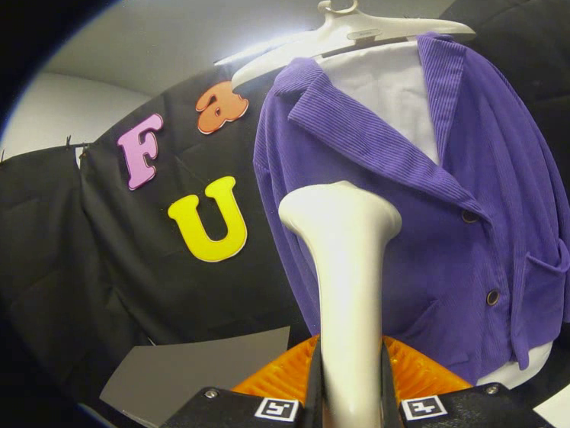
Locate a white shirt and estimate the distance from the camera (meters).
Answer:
(391, 94), 0.239 meters

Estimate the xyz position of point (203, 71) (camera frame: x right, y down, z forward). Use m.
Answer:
(-0.405, -0.700, 0.875)

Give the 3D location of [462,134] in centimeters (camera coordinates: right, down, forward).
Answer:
(18.6, -10.6, 20.9)

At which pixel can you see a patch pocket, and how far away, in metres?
(543, 282), 0.172 metres

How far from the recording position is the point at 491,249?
0.670 feet

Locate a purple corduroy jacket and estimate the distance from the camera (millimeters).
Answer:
(463,197), 198 millimeters

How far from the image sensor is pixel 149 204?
88.4 cm

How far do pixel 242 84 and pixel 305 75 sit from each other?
0.11m

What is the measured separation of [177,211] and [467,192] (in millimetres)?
898

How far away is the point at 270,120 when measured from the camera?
27.5 centimetres

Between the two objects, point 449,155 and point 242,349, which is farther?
point 242,349

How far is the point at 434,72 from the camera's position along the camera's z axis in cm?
20.3

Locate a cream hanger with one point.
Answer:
(349, 30)

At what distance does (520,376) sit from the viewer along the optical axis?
7.19 inches

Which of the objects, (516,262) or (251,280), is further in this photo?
(251,280)

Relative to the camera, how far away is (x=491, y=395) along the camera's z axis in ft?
0.12

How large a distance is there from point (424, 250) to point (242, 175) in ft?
2.34

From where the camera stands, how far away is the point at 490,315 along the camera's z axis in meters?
0.20

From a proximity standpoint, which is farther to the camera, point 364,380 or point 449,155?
point 449,155

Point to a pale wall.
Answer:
(45,117)

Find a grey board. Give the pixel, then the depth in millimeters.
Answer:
(196,368), 357 millimeters

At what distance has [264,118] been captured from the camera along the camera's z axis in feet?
0.95

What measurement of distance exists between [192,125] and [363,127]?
0.84m
